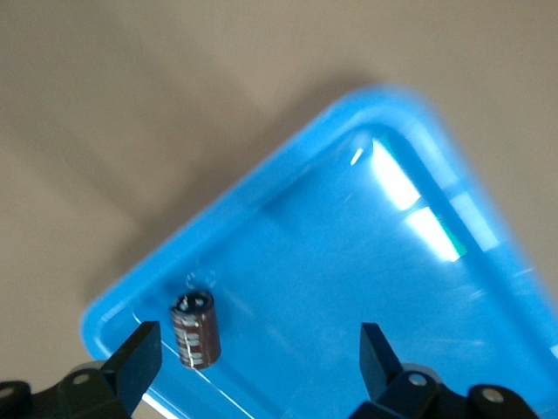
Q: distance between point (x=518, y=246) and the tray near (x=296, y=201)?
Roughly 0.157 m in a straight line.
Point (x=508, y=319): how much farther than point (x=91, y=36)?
It's 0.051 m deeper.
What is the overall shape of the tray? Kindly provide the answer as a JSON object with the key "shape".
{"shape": "rectangular with rounded corners"}
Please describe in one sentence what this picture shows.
A small dark brown cylindrical component with pale markings rests in a glossy blue tray on a beige surface, with the black fingers of a gripper visible at the bottom edge.
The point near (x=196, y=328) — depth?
It's roughly 0.207 m from the lens.
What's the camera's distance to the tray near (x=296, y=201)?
0.214 m.
